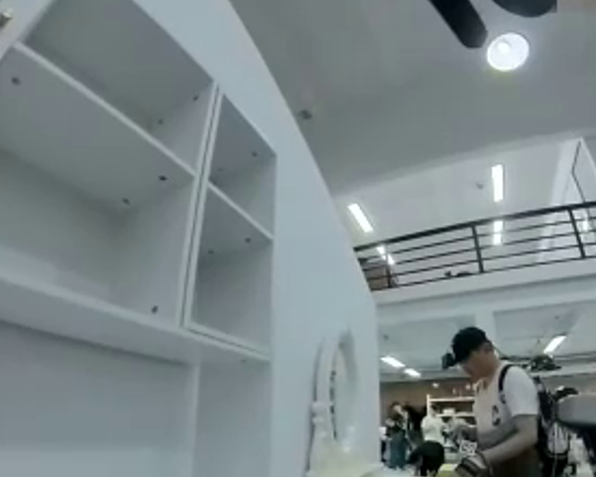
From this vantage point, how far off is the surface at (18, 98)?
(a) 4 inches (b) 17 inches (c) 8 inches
(b) 17 inches
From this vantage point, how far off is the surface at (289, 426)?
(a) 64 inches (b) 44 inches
(b) 44 inches
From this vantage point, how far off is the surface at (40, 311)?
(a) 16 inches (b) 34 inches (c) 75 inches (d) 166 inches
(a) 16 inches
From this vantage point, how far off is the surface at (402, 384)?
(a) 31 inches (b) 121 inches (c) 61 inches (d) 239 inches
(d) 239 inches
